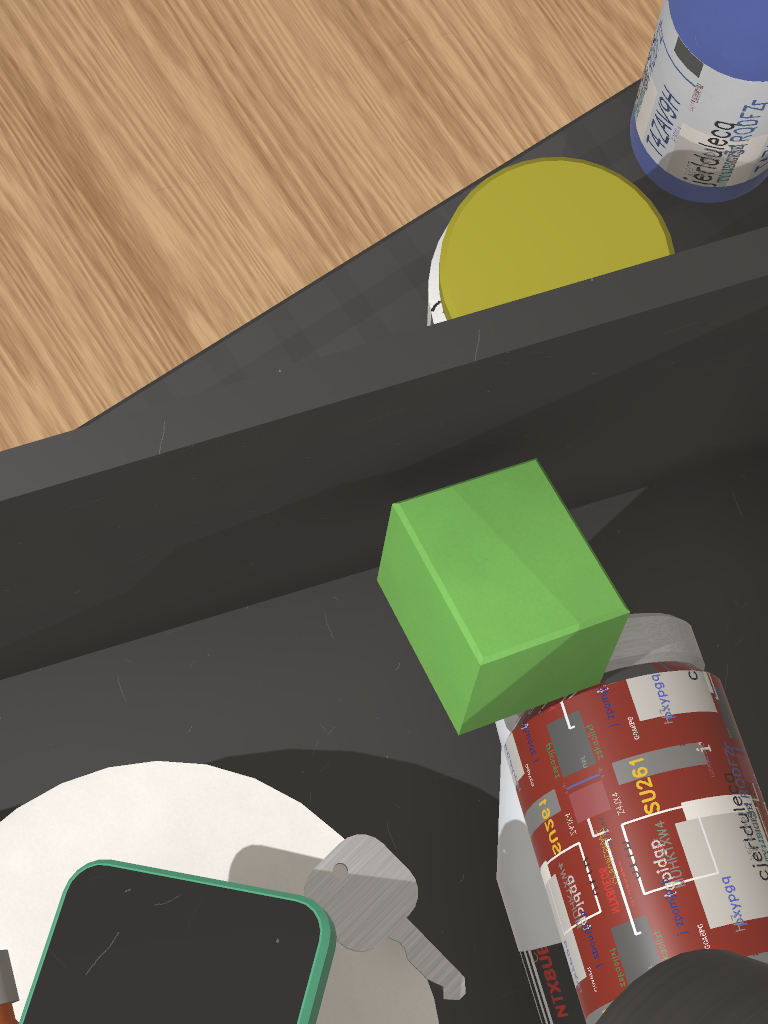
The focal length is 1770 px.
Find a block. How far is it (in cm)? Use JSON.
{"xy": [499, 594], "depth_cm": 44.9}
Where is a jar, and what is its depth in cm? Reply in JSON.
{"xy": [643, 814], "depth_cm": 46.5}
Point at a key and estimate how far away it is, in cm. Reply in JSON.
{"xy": [378, 907], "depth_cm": 46.0}
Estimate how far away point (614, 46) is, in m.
1.537
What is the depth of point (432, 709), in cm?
59.6
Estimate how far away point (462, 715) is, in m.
0.461
